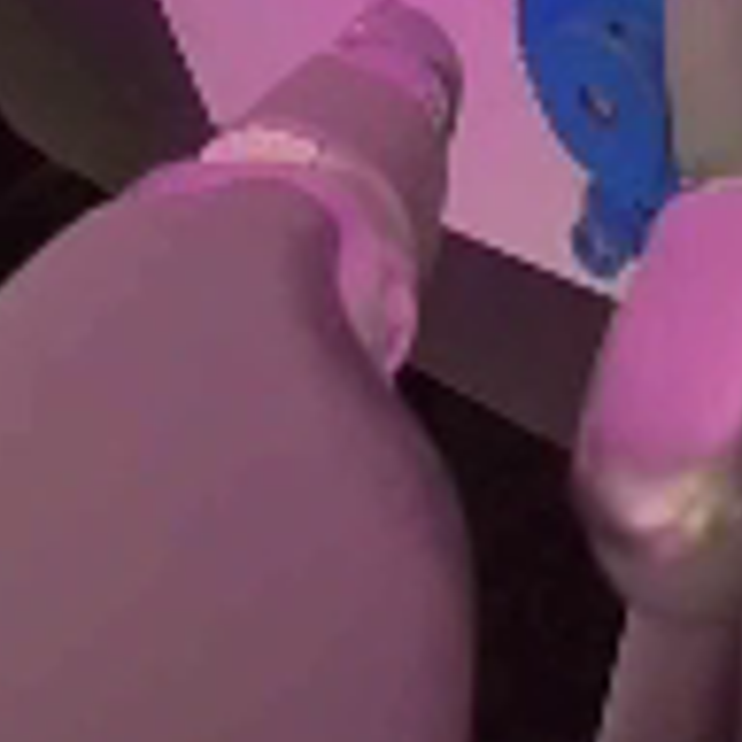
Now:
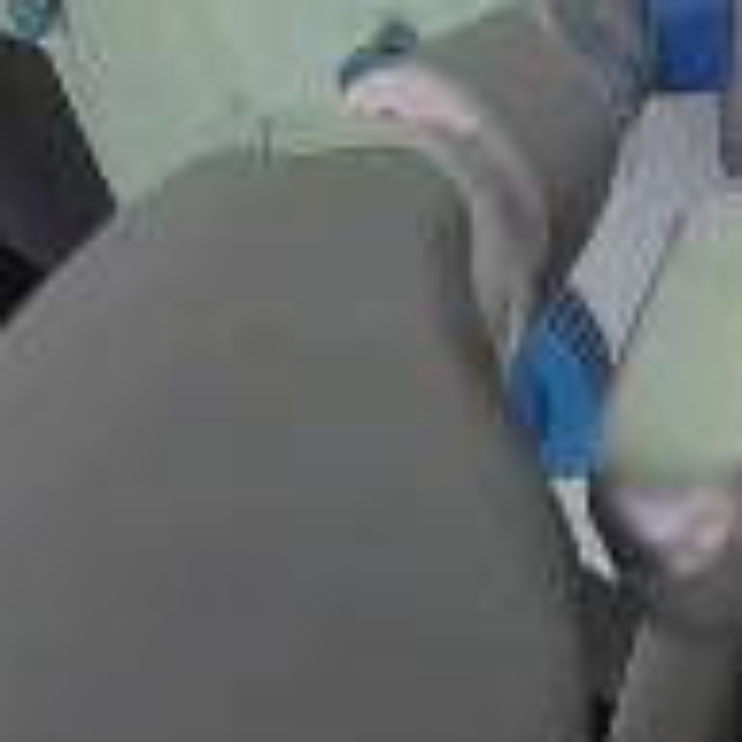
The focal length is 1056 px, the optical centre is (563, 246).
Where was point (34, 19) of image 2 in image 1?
out of view
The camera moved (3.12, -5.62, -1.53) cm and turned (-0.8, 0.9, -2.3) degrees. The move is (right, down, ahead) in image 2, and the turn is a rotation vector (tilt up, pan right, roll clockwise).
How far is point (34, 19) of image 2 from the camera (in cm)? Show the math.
Match in image 1: out of view, so can't triangulate
Depth by eye ≈ 29.8 cm
